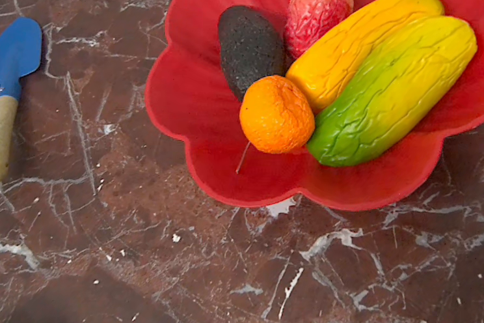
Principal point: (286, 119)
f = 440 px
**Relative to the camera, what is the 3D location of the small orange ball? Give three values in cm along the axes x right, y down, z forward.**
(0.1, -1.0, 27.4)

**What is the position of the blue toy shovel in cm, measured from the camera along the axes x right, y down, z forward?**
(-27.2, -7.8, 46.4)

